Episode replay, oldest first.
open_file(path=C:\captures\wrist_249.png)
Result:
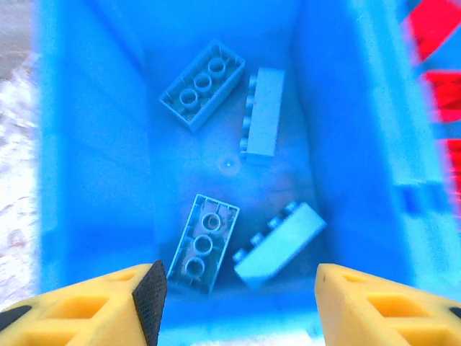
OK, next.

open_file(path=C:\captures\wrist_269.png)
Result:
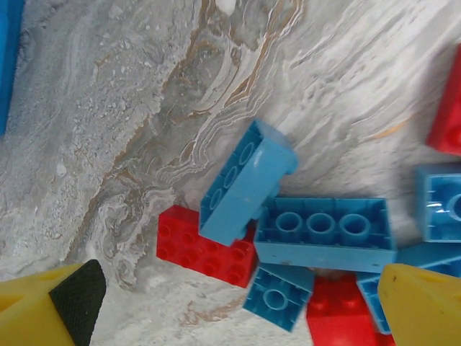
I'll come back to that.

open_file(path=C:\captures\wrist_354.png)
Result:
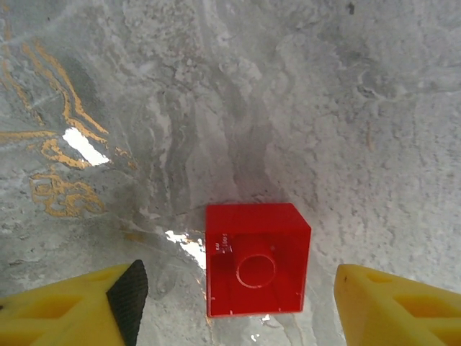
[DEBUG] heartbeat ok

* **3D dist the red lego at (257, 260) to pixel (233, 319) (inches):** 2.0
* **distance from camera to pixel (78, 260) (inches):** 4.2
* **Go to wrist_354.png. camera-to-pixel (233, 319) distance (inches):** 4.7
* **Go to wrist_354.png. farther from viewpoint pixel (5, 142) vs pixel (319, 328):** pixel (319, 328)
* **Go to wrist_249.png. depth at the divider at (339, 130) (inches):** 6.0
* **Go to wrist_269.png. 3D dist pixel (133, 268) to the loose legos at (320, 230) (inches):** 6.0
